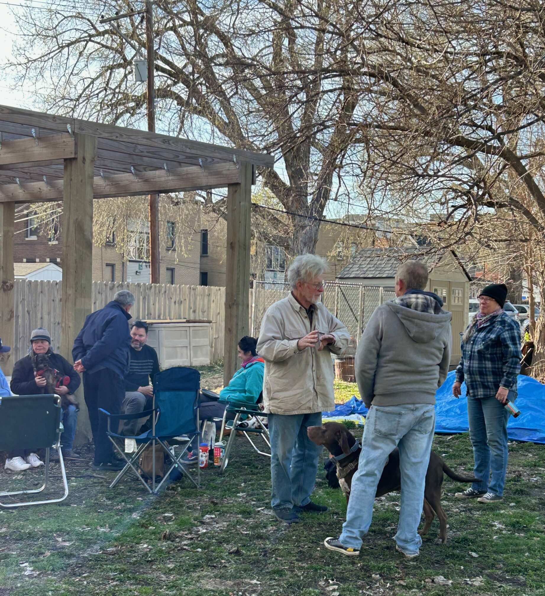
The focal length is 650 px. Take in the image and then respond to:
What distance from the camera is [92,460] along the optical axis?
6258 mm

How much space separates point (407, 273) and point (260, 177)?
32.8ft

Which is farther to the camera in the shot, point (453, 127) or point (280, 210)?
point (280, 210)

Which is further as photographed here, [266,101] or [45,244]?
[45,244]

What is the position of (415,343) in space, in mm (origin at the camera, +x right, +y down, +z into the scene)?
(818, 258, 3719)

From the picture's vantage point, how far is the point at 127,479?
5.68 m

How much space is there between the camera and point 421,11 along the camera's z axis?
8.32 meters

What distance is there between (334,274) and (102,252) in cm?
1474

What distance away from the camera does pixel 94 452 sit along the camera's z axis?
6.39m

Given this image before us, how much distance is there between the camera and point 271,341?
433 centimetres

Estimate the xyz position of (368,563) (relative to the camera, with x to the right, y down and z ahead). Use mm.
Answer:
(546, 1517, 3719)

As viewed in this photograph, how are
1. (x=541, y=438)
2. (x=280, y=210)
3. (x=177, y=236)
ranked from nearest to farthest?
(x=541, y=438), (x=280, y=210), (x=177, y=236)

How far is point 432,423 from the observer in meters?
3.85

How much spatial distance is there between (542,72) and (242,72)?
4.77 meters

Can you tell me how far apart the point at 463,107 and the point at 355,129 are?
1.46 metres

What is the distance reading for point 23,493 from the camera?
5121 millimetres

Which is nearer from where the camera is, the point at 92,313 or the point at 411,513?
the point at 411,513

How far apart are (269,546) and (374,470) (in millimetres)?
843

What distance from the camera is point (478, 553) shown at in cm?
393

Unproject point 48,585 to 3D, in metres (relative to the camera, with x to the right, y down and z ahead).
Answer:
(-1.16, 1.49, 3.37)

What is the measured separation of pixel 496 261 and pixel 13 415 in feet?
37.1

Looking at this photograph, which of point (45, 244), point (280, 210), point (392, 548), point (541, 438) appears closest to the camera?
point (392, 548)

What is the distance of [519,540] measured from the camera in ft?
13.7
